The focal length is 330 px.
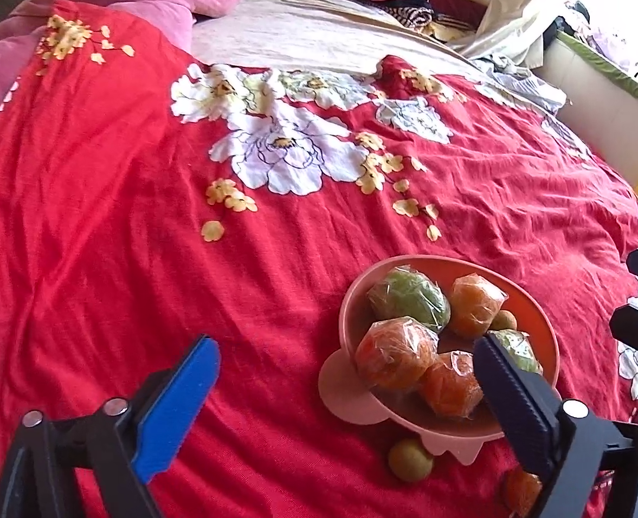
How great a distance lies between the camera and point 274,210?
0.253m

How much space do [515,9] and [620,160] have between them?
92.2 centimetres

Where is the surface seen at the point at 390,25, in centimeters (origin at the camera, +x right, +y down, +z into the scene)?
(20.6, -71.4, 82.3)

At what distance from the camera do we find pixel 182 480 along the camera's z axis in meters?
0.131

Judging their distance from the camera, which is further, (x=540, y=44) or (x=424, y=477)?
(x=540, y=44)

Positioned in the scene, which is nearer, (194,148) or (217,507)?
(217,507)

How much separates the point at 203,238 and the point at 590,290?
1.100 feet

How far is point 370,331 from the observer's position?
174 mm

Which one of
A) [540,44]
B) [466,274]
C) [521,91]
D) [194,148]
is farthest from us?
[540,44]

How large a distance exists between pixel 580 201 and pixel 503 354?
34.6 centimetres

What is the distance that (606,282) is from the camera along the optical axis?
24.4 cm

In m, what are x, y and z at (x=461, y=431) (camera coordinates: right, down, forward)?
(0.078, 0.098, 0.157)

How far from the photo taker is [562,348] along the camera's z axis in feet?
0.651

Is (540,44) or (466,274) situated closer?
(466,274)

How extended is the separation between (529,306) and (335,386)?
0.157 m

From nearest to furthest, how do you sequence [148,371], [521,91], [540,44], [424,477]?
[424,477]
[148,371]
[521,91]
[540,44]

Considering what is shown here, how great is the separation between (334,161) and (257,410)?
22.7 cm

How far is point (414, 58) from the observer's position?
0.656m

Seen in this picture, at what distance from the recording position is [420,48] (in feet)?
2.408

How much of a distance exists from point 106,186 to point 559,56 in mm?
2106

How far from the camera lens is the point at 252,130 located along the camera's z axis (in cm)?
33.0

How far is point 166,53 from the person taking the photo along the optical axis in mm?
320

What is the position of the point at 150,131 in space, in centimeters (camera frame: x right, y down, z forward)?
(-17.5, -12.9, 29.5)
